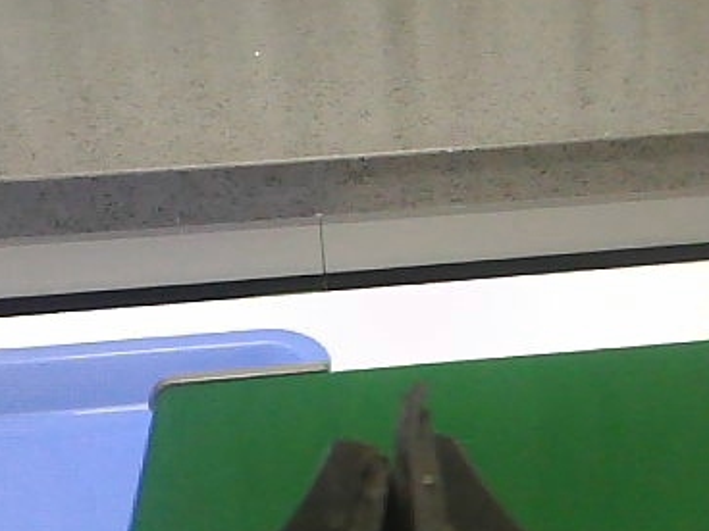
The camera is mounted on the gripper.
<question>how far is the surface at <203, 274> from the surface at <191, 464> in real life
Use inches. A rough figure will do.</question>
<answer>9 inches</answer>
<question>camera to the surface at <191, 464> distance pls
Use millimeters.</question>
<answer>379 millimeters</answer>
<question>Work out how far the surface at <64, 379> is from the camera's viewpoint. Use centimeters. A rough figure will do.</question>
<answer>51 centimeters</answer>
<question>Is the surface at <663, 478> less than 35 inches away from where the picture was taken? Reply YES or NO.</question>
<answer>YES</answer>
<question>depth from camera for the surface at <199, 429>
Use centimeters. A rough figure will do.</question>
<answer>40 centimeters</answer>
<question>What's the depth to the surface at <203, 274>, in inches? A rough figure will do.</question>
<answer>24 inches</answer>
